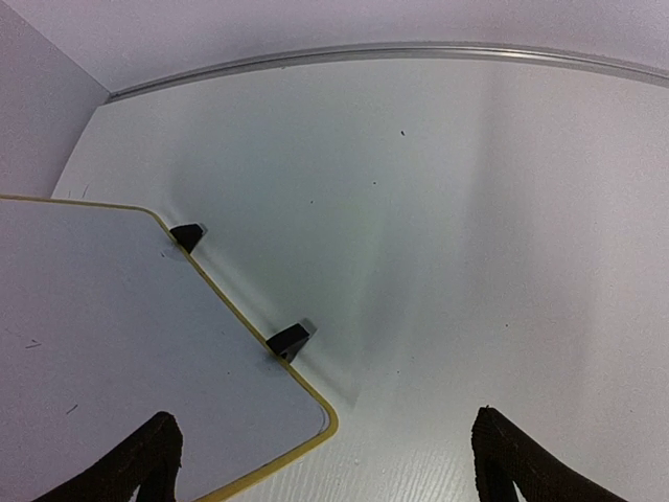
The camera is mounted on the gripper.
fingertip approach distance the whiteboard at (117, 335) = 91 millimeters.
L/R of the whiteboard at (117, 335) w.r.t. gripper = Left.
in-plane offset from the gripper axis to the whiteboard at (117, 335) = 133 millimeters to the left; 46 millimeters down.
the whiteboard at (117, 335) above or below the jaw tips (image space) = Above.
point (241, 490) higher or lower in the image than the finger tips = Lower.
